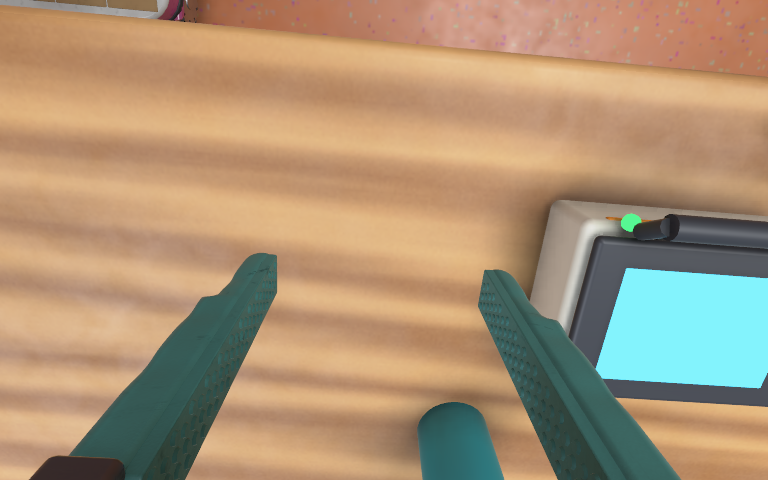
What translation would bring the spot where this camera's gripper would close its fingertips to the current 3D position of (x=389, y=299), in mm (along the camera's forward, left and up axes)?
(151, -6, -29)

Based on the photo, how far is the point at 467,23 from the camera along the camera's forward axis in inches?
37.64

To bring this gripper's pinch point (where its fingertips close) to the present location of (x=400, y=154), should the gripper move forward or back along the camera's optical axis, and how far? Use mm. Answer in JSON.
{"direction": "forward", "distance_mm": 114}

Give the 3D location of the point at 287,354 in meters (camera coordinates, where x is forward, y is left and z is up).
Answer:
(0.334, 0.077, -0.091)

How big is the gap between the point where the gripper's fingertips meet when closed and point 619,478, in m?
0.105

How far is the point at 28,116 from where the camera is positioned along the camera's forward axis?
0.887 feet

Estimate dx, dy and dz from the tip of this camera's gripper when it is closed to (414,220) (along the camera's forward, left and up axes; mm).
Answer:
(130, -23, 30)

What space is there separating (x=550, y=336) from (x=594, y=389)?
22mm

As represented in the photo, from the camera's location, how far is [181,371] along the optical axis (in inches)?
3.67

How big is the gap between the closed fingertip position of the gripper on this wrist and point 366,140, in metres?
0.138

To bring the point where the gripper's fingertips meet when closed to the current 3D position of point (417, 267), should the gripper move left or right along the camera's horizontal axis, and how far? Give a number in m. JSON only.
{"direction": "right", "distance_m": 0.026}

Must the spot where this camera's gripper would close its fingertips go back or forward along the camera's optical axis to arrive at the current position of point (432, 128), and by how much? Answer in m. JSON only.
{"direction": "forward", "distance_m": 0.109}

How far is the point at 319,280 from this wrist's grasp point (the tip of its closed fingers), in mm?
153

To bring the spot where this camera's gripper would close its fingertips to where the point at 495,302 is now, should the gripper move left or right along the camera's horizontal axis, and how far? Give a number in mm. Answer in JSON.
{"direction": "right", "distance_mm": 41}

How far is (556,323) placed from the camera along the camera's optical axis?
128mm

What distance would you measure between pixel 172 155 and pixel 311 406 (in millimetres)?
224

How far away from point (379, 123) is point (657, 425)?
34.8 centimetres

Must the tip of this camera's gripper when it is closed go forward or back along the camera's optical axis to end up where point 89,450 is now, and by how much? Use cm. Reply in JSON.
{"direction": "back", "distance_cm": 9.5}

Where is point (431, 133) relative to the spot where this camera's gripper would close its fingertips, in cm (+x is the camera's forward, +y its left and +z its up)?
(11.0, -3.3, 8.7)

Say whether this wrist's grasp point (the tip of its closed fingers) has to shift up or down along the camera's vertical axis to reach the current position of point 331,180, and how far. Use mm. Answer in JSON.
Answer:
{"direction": "up", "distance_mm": 57}
